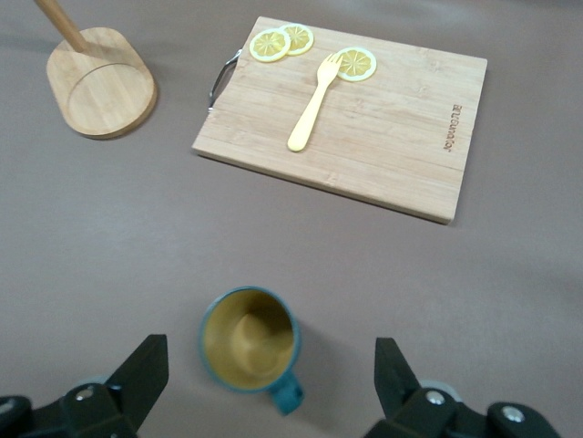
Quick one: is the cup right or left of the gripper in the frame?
Left
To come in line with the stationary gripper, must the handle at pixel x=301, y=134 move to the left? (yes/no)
Yes
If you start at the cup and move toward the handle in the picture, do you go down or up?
Up
